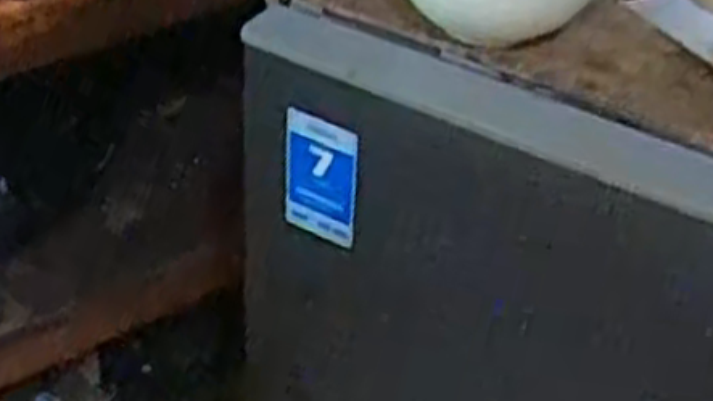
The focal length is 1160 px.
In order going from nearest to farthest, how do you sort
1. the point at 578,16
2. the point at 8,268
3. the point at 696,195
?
the point at 696,195 < the point at 578,16 < the point at 8,268

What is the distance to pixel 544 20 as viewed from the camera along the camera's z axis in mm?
800

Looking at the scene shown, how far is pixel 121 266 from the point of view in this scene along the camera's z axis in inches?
55.97

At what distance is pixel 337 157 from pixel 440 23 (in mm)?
118

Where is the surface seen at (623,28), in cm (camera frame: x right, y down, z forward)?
(18.1, -11.8, 81.3)

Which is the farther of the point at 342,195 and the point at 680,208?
the point at 342,195

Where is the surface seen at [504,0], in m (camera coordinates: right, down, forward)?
(0.097, -0.132, 0.777)

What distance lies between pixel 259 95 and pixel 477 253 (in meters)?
0.194

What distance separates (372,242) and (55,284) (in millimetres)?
655

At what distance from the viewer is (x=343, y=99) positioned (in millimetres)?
798

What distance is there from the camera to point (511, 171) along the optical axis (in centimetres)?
75.8

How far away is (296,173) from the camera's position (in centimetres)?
87.0

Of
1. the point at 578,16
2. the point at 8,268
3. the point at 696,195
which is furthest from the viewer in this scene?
the point at 8,268

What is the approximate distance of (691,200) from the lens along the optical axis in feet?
2.322

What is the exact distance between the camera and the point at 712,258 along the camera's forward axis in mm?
744

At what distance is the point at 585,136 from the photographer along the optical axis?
74.1 cm

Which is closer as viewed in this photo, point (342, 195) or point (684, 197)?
point (684, 197)

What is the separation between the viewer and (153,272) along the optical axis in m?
1.439

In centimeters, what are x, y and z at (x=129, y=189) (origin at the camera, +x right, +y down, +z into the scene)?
(-26.9, -1.3, 135.9)

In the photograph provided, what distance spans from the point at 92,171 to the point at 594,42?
2.332ft

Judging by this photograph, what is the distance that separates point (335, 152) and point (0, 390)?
0.819 meters

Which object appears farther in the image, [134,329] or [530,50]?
[134,329]

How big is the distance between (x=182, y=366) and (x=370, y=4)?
82.2 cm
